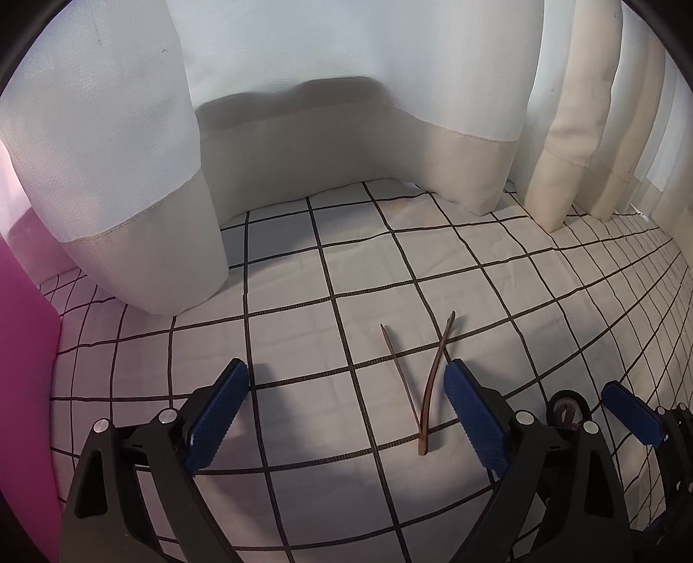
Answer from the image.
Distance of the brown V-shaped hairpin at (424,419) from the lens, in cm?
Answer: The brown V-shaped hairpin at (424,419) has a depth from the camera of 9.7 centimeters.
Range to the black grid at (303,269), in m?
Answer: The estimated depth of the black grid at (303,269) from the camera is 0.146 meters.
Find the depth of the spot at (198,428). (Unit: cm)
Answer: The estimated depth of the spot at (198,428) from the camera is 6.1 centimeters.
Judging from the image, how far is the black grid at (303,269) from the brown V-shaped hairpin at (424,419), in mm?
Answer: The distance from the black grid at (303,269) to the brown V-shaped hairpin at (424,419) is 99 millimeters.
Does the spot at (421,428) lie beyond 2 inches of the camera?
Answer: yes
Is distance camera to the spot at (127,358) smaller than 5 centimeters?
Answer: no
